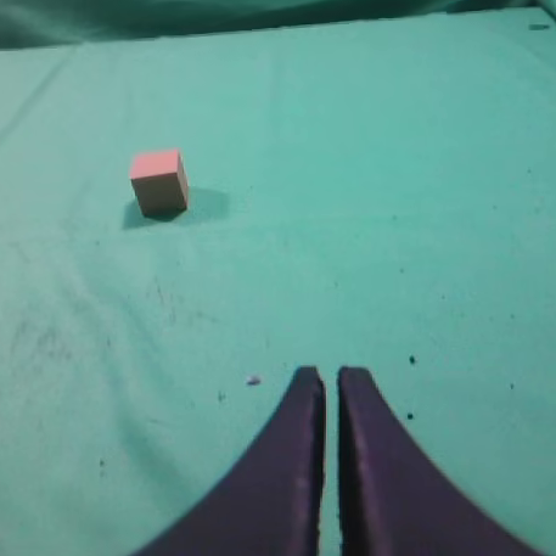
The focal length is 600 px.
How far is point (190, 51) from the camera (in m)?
0.647
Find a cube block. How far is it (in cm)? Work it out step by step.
Pixel: (157, 175)
Opposite edges: (154, 153), (164, 211)
Span in the image = √((164 - 154)² + (211 - 153)²) = 59 px
True span ≈ 4.1 cm
Depth = focal length · true span / span in the image = 600 · 4.1 / 59 = 41.7 cm
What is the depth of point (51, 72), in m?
0.635
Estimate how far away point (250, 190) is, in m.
0.422
